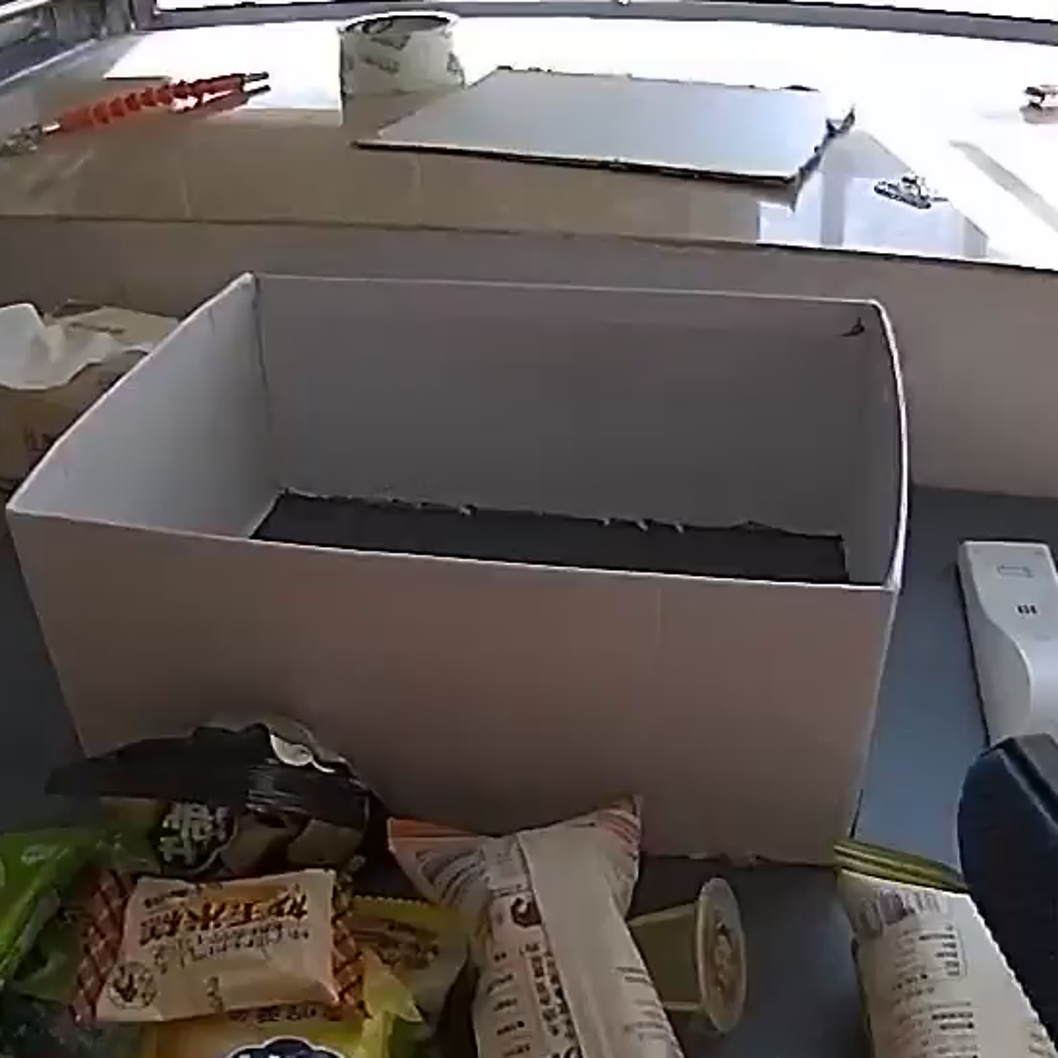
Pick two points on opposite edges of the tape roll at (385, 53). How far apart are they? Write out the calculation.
Real span ≈ 8.5 cm
Edge pixels: (339, 60), (454, 48)
Span in pixels = sqrt((454 - 339)^2 + (60 - 48)^2) = 116 px
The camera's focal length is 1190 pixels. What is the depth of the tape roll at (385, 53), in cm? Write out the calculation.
Distance from the camera = focal length * real span / span in pixels = 1190 * 8.5 / 116 = 87.2 cm
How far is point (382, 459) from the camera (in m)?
0.582
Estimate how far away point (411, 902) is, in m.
0.332
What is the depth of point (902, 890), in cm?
31.6
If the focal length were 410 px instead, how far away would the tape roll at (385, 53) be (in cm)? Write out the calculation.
Distance from the camera = focal length * real span / span in pixels = 410 * 8.5 / 116 = 30.0 cm
